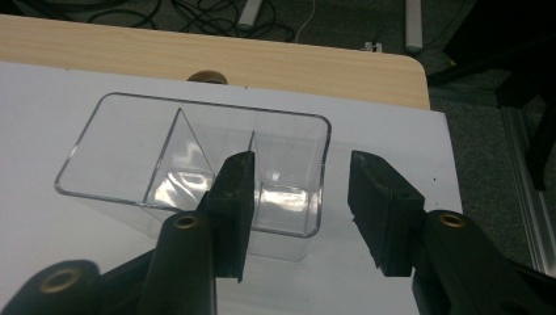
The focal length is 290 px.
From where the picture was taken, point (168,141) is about 17.7cm away.
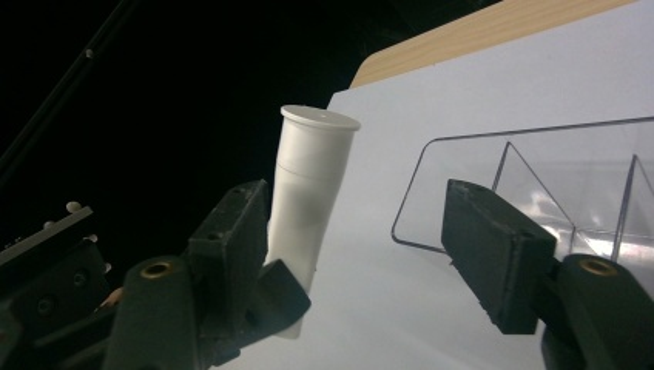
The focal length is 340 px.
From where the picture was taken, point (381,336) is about 26.5cm away.
